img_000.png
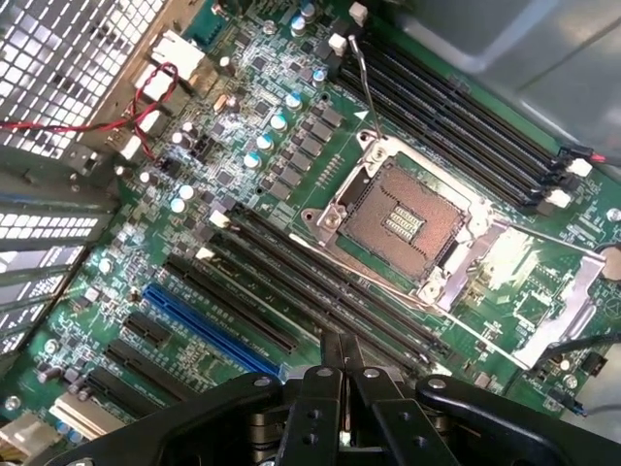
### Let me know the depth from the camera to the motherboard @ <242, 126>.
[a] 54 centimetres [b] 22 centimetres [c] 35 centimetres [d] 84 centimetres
b

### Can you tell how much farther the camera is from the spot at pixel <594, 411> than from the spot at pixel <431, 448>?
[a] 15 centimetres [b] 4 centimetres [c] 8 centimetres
a

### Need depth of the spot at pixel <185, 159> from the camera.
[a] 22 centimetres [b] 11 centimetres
a

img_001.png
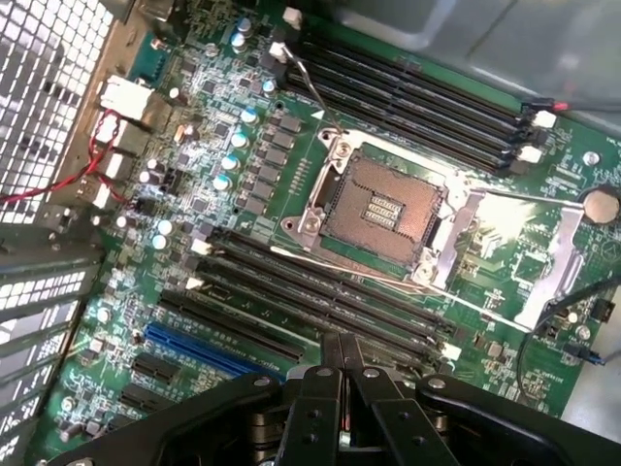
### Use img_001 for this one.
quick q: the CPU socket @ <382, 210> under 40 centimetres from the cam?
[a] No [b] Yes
b

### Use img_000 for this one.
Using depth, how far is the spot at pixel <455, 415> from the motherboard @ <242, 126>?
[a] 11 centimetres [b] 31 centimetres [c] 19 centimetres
c

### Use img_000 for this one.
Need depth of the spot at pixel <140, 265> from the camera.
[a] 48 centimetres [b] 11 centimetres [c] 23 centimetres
c

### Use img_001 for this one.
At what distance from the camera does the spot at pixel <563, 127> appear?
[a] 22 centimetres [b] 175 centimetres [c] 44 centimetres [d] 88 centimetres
a

